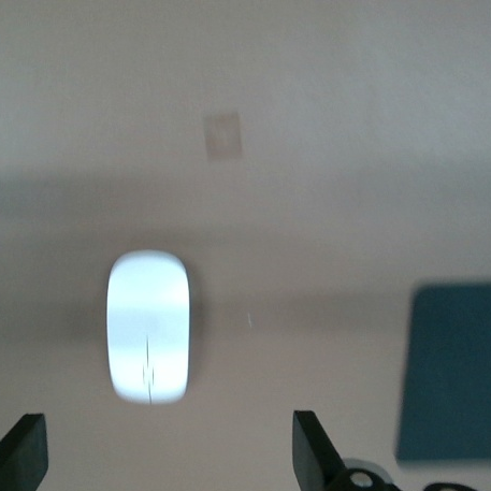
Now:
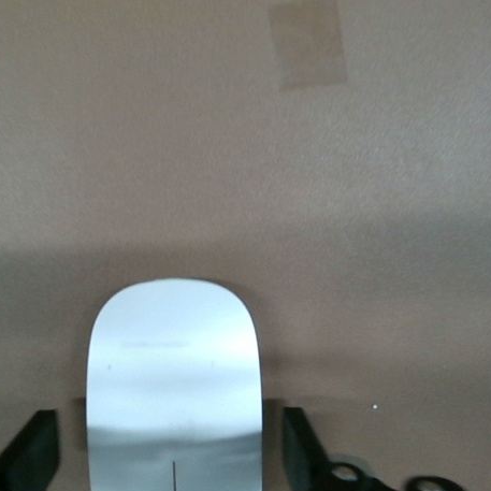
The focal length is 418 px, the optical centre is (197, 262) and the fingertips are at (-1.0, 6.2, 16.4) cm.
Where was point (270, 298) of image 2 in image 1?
[199, 266]
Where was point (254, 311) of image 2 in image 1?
[189, 274]
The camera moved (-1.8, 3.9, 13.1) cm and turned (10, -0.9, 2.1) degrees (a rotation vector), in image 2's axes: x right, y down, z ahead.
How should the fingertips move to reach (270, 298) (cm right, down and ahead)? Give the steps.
In image 1: (199, 266)
Lens distortion: small
Corrected for the turn = (199, 266) rotated by (-10, 0.9, -2.1) degrees = (207, 340)
Parallax in x = 207 - 270 = -63 px
Pixels from centre = 207 - 197 = 10 px
Depth = (focal length × move right - pixels from centre × move ahead) / parallax = (418 × (-1.8) - 10 × 13.1) / (-63) = (-752.4 - 131) / (-63) = -883.4 / (-63) = 14.0 cm
Right of the camera = (x - centre x) × depth / focal length = (270 - 197) × 14.0 / 418 = 2.4 cm
Down from the camera = (y - centre y) × depth / focal length = (298 - 262) × 14.0 / 418 = 1.2 cm
From the fingertips = (right, down, depth) - fingertips = (2.4, 1.2, 14.0) - (-1.0, 6.2, 16.4) = (3.4, -5.0, -2.4) cm
Between the fingers? no
